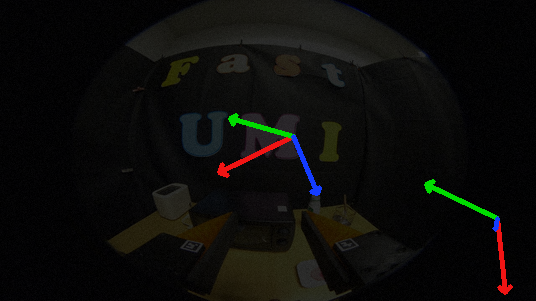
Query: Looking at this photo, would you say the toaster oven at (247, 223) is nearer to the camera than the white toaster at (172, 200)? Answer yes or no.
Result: yes
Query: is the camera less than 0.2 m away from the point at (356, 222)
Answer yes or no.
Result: no
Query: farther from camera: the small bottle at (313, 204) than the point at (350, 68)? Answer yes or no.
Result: no
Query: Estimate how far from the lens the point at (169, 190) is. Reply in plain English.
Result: 0.538 m from the camera.
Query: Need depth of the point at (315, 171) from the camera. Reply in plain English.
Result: About 0.893 m.
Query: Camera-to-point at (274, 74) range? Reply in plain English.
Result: That's 0.813 m.
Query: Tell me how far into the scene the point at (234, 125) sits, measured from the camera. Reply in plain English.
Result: Maybe 0.802 m.
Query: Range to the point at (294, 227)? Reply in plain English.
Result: Depth: 0.341 m.
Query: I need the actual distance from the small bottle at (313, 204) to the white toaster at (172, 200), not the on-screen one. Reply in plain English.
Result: Best guess: 0.637 m.
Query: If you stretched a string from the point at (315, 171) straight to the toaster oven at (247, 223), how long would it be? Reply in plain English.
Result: It comes to 0.671 m.
